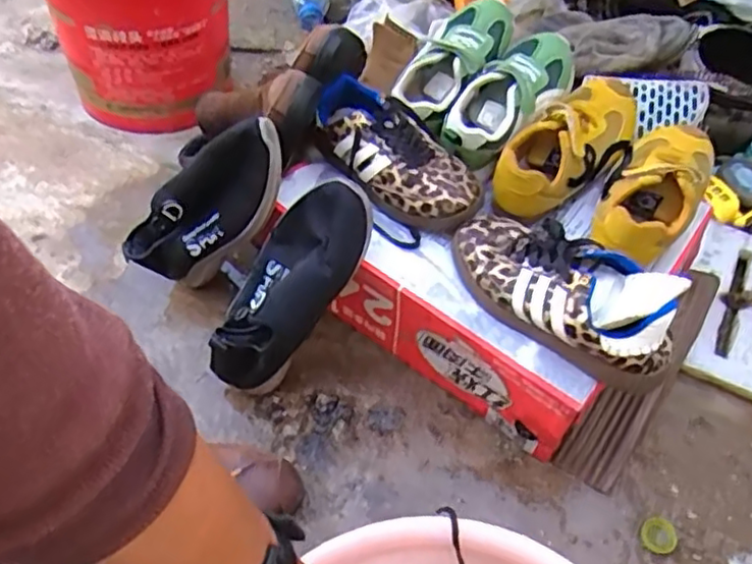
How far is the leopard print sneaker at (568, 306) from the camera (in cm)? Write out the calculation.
Edges: (452, 240), (673, 338)
True span across the view ≈ 22.3 cm
Apparent span = √((673 − 452)² + (338 − 240)²) = 242 px
Focal length ≈ 690 px
Depth = focal length × true span ÷ apparent span = 690 × 22.3 ÷ 242 = 63.6 cm
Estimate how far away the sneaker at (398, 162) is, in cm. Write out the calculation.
Edges: (324, 90), (461, 224)
True span across the view ≈ 20.4 cm
Apparent span = √((461 − 324)² + (224 − 90)²) = 192 px
Depth = focal length × true span ÷ apparent span = 690 × 20.4 ÷ 192 = 73.3 cm
